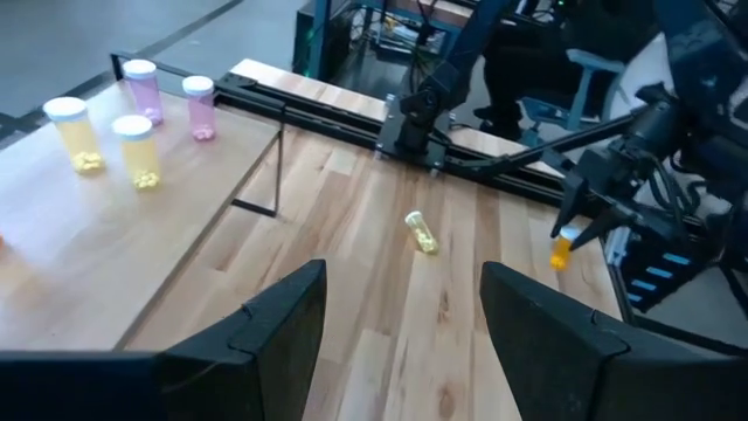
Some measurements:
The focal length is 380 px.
**Question:** Which direction of camera yaw, right or left, would take the yellow bottle at (66, 110) farther from the middle of the image?
(A) right
(B) left
**Answer:** (A) right

**Question:** If the robot shifts sideways to the camera's right, does it go toward or away from the pink bottle at (138, 69)?
(A) toward
(B) away from
**Answer:** (B) away from

**Question:** If the yellow bottle at (66, 110) were slid right in the camera's view with the gripper held still, would the two get closer?
(A) yes
(B) no
**Answer:** (A) yes

